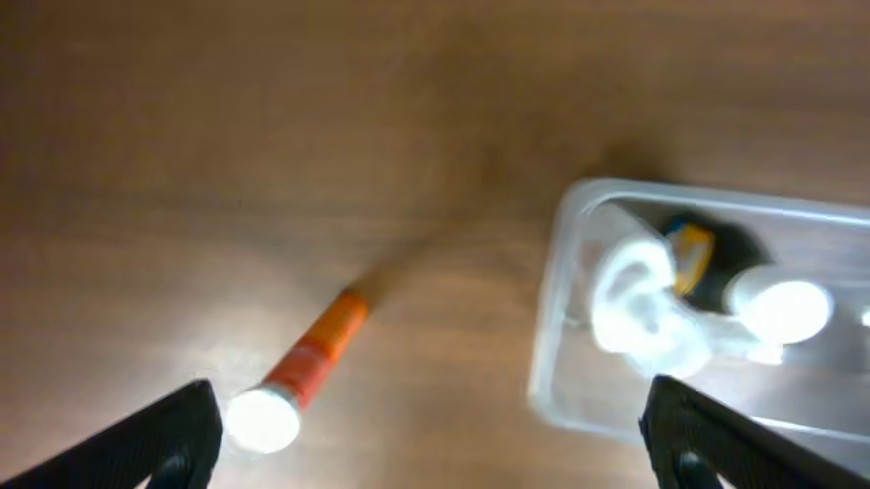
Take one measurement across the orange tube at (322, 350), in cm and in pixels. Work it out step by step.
Actual span: about 2.7 cm
Edge pixels: (305, 334), (336, 362)
Apparent span = sqrt((336 - 305)^2 + (362 - 334)^2) = 42 px
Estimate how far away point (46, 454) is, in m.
0.443
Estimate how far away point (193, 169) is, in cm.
33.4
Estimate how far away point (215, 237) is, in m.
0.347
